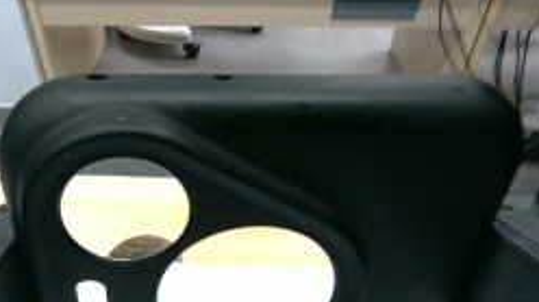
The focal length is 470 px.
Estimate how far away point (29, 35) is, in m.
1.303
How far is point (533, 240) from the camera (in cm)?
7.5
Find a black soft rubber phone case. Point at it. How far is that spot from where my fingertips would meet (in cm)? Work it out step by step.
Where the fingertips would meet: pixel (244, 214), depth ≈ 11.2 cm
Black soft rubber phone case: pixel (366, 161), depth ≈ 7.2 cm
Ahead = object depth - fingertip depth = 7.2 - 11.2 = -4.0 cm
Right of the fingertips ≈ 1.6 cm
Down from the fingertips ≈ -1.0 cm
Total distance = √(ahead² + right² + down²) = √((-4.0)² + 1.6² + (-1.0)²) = 4.4 cm
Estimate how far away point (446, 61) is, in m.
1.317
